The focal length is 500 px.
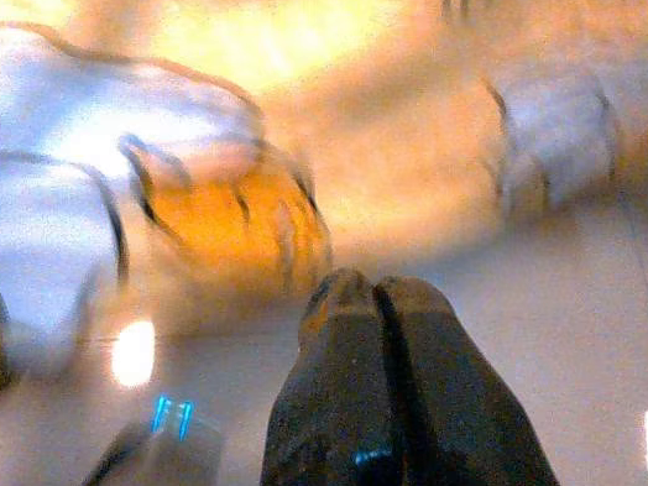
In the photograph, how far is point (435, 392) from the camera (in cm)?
6.4

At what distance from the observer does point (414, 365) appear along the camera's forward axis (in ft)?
0.224

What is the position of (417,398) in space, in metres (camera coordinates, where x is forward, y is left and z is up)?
(0.065, -0.012, -0.020)

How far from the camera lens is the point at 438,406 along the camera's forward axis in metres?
0.063

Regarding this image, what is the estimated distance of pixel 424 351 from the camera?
0.070 m

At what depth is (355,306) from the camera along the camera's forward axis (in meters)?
0.078

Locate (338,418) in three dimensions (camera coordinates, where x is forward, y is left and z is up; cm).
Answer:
(6.0, -0.2, -2.1)

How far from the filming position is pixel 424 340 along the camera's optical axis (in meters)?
0.072

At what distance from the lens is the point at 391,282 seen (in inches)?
3.63

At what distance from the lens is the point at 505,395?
0.067m

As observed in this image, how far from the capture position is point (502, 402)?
0.065 m

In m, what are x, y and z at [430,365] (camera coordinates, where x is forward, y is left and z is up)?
(0.068, -0.014, -0.017)
